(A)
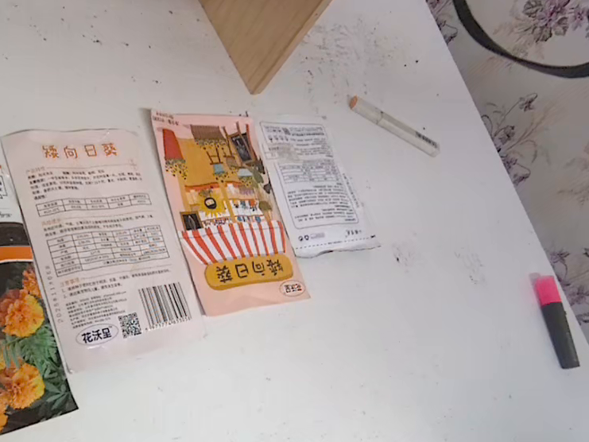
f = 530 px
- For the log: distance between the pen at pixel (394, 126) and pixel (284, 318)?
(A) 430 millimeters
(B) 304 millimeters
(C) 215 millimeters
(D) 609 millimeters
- (B) 304 millimeters
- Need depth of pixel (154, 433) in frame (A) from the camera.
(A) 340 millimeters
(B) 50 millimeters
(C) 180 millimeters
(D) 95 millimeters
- (A) 340 millimeters
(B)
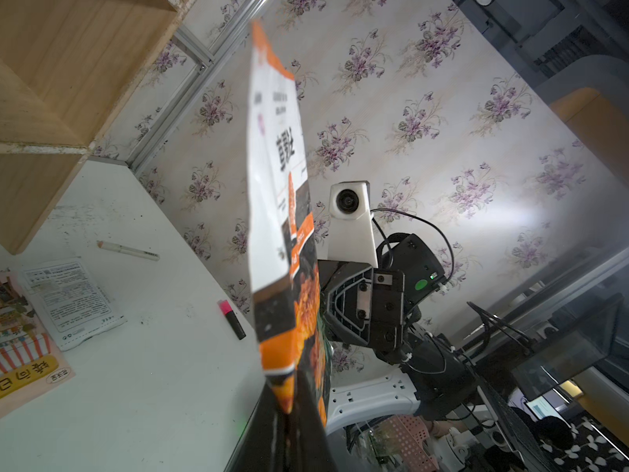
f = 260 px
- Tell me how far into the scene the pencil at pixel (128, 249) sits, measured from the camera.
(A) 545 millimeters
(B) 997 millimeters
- (A) 545 millimeters
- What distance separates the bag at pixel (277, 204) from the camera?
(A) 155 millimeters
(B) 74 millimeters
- (B) 74 millimeters
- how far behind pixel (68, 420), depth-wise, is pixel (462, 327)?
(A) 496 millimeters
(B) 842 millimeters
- (A) 496 millimeters
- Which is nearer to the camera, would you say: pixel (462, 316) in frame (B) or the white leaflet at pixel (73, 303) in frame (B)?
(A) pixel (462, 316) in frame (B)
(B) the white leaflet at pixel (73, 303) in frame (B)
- (B) the white leaflet at pixel (73, 303) in frame (B)
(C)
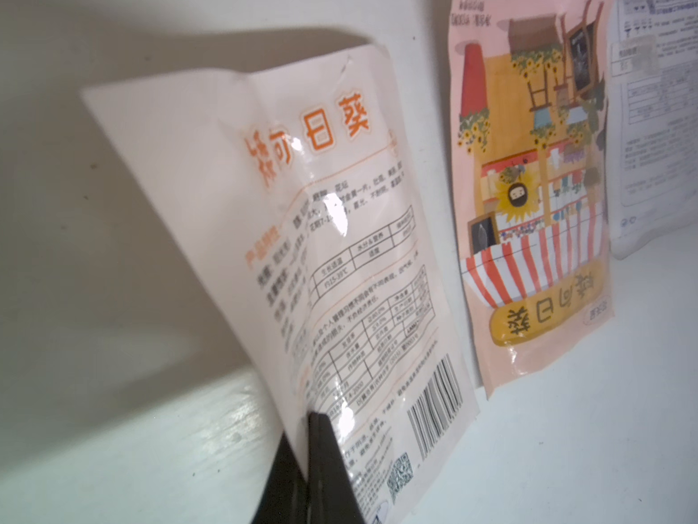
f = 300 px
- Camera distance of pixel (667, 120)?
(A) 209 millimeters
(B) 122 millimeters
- (A) 209 millimeters
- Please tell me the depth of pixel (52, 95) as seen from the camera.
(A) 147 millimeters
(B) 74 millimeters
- (B) 74 millimeters
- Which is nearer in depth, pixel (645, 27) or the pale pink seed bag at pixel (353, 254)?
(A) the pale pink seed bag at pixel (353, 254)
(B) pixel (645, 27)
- (A) the pale pink seed bag at pixel (353, 254)
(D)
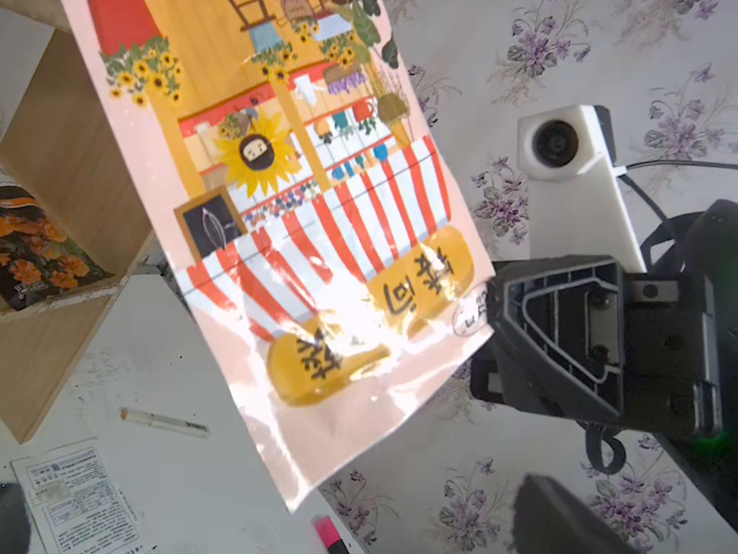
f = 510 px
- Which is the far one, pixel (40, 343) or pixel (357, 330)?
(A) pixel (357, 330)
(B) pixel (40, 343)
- (B) pixel (40, 343)
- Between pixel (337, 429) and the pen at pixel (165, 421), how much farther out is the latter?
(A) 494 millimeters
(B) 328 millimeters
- (A) 494 millimeters
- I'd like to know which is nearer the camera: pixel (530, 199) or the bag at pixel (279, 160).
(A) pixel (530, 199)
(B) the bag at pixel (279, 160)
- (B) the bag at pixel (279, 160)
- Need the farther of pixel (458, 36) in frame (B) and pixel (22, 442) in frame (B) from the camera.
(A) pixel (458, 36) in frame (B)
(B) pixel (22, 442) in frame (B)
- (A) pixel (458, 36) in frame (B)
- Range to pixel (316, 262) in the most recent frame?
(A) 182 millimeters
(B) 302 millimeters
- (A) 182 millimeters
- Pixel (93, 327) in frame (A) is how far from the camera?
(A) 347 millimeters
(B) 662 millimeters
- (A) 347 millimeters
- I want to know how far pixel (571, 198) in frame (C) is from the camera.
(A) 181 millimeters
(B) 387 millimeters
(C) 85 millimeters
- (A) 181 millimeters
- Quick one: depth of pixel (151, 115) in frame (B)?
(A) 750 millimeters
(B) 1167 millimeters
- (A) 750 millimeters
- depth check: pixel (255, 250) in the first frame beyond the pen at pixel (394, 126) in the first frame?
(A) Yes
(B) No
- (B) No
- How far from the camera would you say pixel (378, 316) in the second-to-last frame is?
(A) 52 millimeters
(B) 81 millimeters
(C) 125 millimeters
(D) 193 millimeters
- (C) 125 millimeters
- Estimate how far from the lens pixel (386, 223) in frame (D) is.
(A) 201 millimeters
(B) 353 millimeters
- (A) 201 millimeters
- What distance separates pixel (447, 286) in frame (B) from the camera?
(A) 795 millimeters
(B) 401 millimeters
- (A) 795 millimeters
